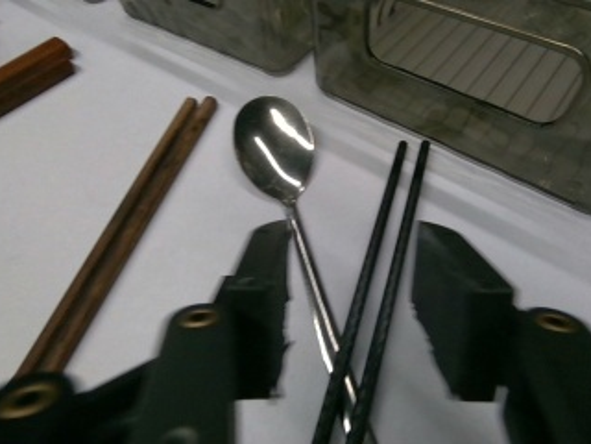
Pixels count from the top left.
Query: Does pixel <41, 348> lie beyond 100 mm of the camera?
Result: yes
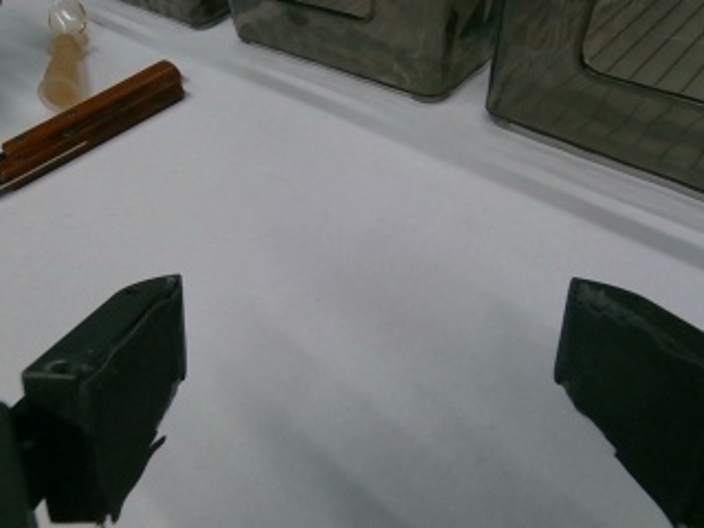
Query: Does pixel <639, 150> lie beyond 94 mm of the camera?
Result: yes
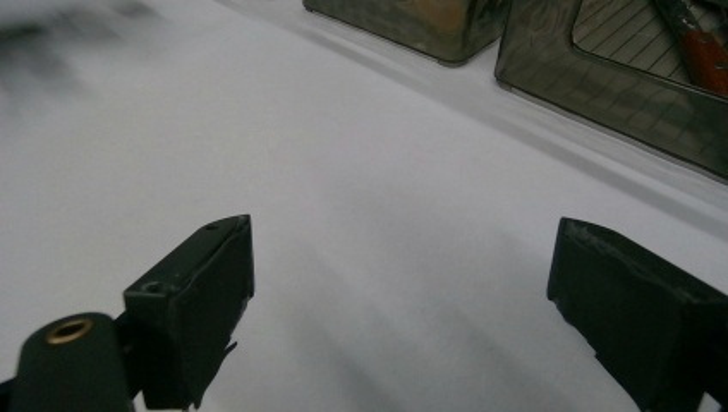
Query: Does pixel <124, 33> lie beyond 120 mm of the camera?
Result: yes
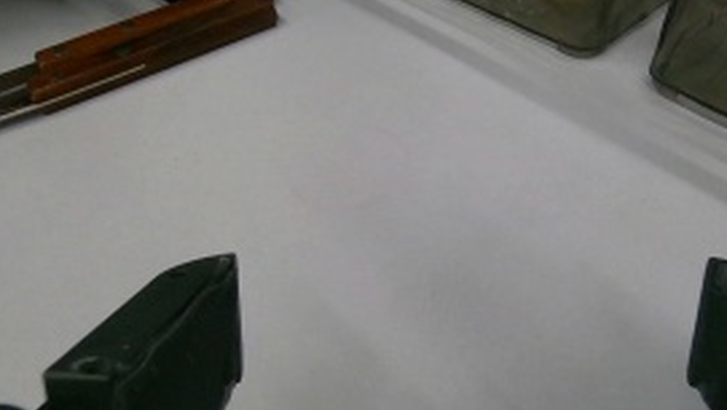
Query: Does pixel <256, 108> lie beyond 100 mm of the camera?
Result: yes
